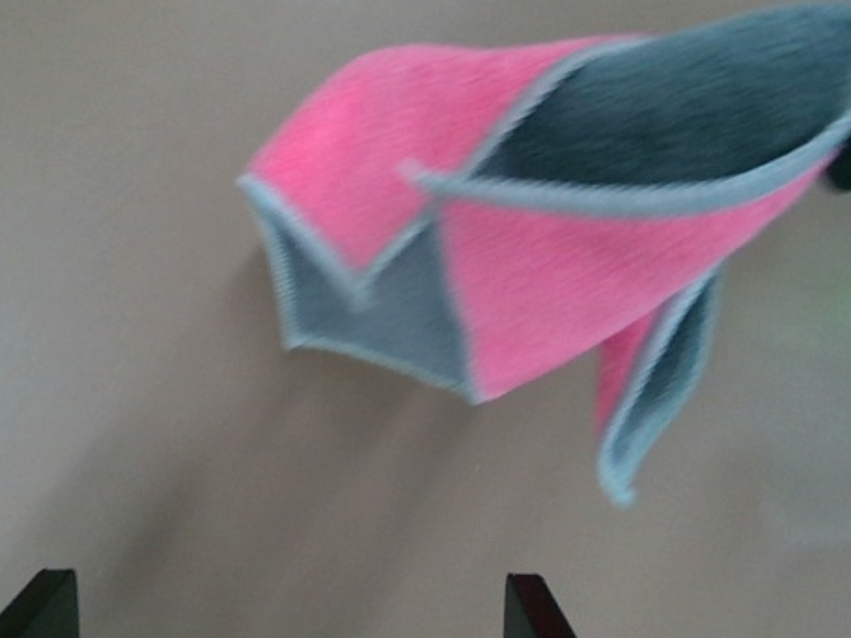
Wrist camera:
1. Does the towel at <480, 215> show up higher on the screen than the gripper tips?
yes
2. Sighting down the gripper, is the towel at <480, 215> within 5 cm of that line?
no
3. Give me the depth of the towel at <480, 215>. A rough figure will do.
about 21 cm
